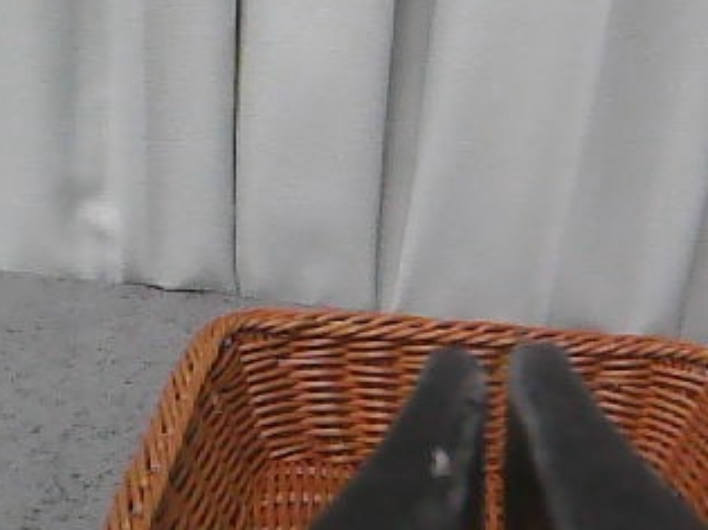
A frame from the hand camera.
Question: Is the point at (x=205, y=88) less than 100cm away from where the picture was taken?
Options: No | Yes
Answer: Yes

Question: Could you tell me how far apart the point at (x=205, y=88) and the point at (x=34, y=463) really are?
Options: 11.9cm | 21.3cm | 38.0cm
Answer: 21.3cm

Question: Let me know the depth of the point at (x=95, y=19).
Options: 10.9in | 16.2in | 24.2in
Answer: 24.2in

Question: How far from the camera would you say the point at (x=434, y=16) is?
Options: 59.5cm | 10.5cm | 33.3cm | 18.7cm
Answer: 59.5cm

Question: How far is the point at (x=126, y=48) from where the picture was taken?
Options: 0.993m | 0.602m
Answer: 0.602m

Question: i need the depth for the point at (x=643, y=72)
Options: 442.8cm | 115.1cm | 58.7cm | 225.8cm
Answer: 58.7cm

